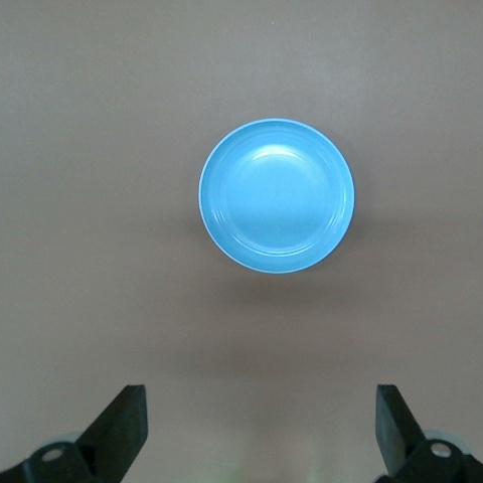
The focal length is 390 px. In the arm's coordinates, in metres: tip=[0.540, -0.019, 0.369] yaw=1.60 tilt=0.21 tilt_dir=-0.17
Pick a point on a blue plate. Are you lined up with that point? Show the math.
Blue plate: at (278, 196)
Spot straight below the gripper: (290, 213)
Gap right in the image ≈ -0.015 m
Gap up in the image ≈ 0.022 m
Image right, in the arm's axes = (cos(yaw), sin(yaw)) = (cos(1.60), sin(1.60)) = (-0.029, 1.000)
Image up, in the arm's axes = (-sin(yaw), cos(yaw)) = (-1.000, -0.029)
Move = gap right × image right + gap up × image up = -0.015 × (-0.029, 1.000) + 0.022 × (-1.000, -0.029) = (-0.022, -0.016) m
Goal = tip + move = (0.540, -0.019) + (-0.022, -0.016) = (0.518, -0.035) m
Length of the move = √((-0.022)² + (-0.016)²) = 0.027 m
Lined up (within 0.02 m)? 0.027 ≥ 0.02, so no
